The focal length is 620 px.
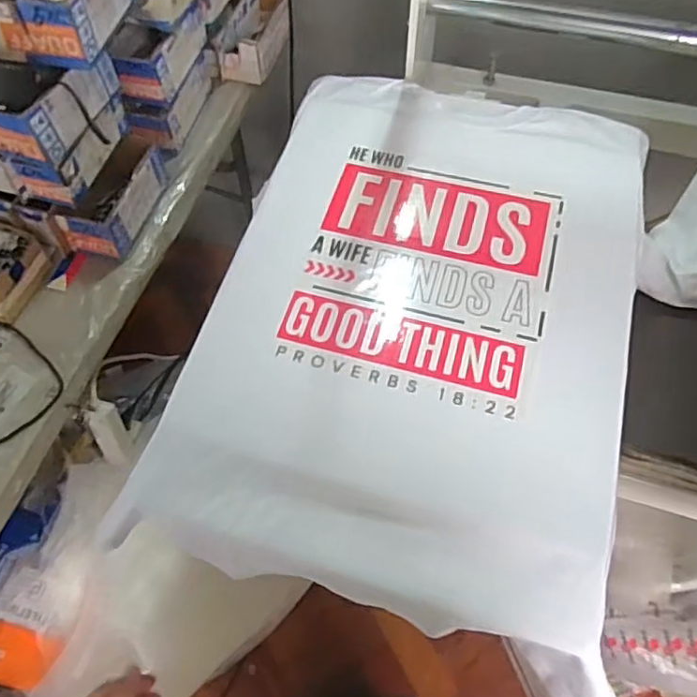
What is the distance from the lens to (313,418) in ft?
1.907

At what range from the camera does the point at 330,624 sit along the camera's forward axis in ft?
4.358

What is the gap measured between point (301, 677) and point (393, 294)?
98.2 cm

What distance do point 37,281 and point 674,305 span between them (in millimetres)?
790

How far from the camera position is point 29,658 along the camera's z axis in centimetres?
86.0

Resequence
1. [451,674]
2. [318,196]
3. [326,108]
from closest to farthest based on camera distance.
[318,196] → [326,108] → [451,674]

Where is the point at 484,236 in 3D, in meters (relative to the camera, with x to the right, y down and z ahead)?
(0.148, -0.123, 0.678)

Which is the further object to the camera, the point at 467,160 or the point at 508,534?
the point at 467,160

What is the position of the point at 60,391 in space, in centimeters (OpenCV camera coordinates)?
(-35.0, 5.1, 74.4)

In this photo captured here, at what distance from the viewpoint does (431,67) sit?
1.003 meters

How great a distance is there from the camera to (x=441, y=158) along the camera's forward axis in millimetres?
731

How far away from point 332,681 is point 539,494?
94.3cm

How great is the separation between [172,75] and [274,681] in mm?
1147

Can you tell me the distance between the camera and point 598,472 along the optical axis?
1.789ft

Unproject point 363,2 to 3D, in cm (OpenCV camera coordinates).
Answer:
(2.4, -57.9, 101.2)

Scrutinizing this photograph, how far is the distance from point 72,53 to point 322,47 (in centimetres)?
54.6

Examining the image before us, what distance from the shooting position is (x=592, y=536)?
0.525 m

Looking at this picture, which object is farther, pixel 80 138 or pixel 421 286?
pixel 80 138

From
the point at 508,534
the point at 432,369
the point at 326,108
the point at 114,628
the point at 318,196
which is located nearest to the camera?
the point at 508,534

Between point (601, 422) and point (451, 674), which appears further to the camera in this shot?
point (451, 674)

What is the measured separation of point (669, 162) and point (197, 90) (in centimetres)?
69.1

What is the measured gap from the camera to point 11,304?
0.780m

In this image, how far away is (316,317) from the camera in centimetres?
63.0
